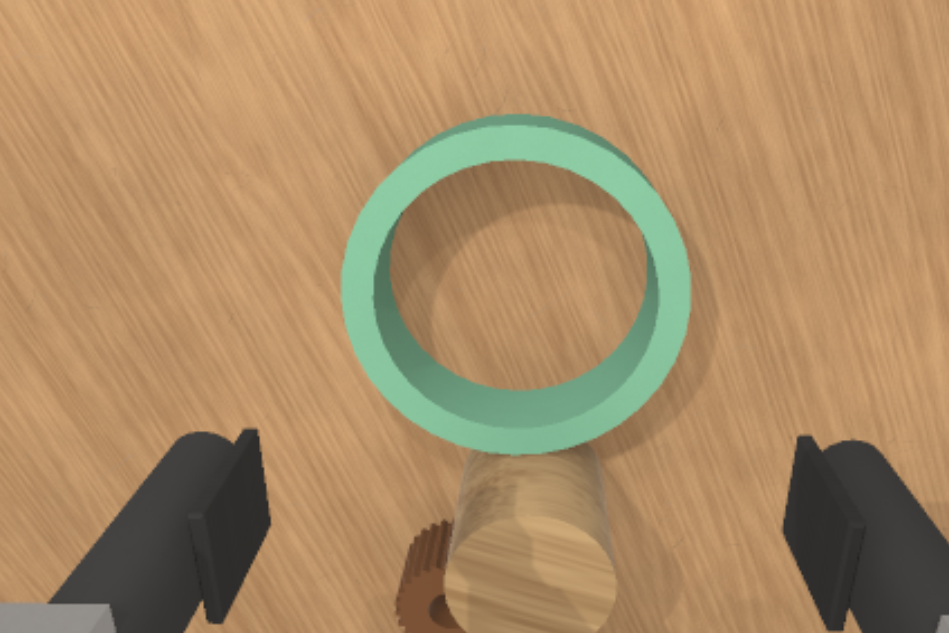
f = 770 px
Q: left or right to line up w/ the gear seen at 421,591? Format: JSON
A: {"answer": "left"}
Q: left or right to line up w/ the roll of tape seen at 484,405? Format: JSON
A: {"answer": "left"}
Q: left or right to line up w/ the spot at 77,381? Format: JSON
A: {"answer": "left"}
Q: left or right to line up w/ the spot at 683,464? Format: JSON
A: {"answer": "right"}
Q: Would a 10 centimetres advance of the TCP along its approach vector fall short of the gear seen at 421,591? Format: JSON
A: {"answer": false}
